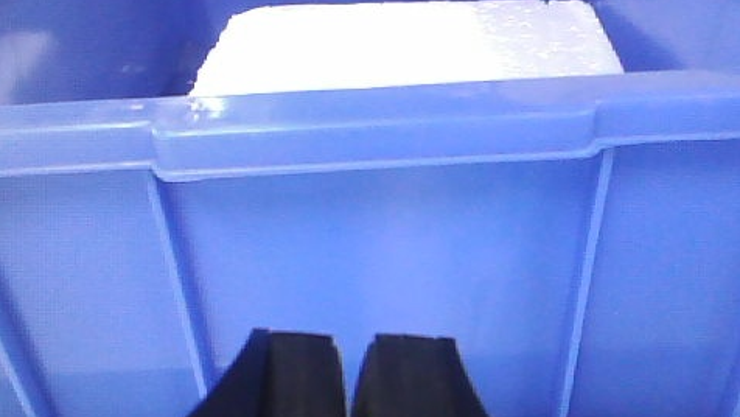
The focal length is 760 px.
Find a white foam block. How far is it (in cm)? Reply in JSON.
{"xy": [355, 45], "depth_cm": 48.1}
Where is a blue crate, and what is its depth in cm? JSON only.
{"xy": [624, 240], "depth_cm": 25.8}
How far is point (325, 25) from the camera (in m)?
0.52
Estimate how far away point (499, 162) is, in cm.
23.6
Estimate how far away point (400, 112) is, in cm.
21.2
